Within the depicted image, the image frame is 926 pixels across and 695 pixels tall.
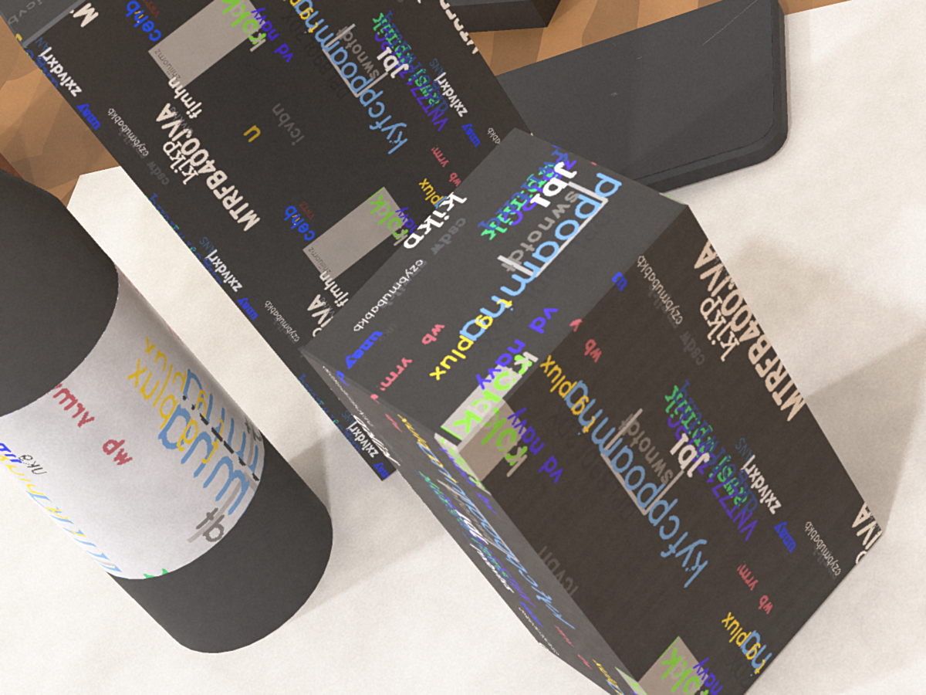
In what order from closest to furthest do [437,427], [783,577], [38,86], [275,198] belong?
[437,427] < [783,577] < [275,198] < [38,86]

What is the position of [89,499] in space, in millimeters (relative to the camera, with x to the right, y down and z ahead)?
(-100, 41, 608)

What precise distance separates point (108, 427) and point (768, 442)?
0.175 meters

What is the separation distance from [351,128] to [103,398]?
0.319ft

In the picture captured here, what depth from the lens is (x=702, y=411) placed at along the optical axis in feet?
1.698

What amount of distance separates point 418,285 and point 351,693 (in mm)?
157

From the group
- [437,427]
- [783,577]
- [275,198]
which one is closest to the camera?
[437,427]

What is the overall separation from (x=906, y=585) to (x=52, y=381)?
0.728 ft

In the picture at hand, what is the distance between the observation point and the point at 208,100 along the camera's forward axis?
1.911 ft

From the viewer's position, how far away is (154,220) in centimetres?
81.5

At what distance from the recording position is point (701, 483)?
52.6 centimetres

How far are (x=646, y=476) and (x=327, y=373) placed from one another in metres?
0.076

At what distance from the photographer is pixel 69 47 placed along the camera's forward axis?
21.98 inches

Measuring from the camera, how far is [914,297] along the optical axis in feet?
2.038

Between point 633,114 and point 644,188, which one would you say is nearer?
point 644,188

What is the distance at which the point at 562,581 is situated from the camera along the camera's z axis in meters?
0.510

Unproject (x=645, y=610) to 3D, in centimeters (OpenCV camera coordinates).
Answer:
(4.3, 6.1, 53.0)

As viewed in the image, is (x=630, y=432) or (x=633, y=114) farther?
(x=633, y=114)

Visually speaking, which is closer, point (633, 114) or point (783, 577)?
point (783, 577)

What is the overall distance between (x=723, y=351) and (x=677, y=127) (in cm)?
19.7

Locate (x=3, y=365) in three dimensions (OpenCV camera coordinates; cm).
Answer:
(-11.6, 0.5, 57.1)

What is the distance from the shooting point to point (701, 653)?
0.548m

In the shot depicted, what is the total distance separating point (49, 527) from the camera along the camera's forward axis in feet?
2.406
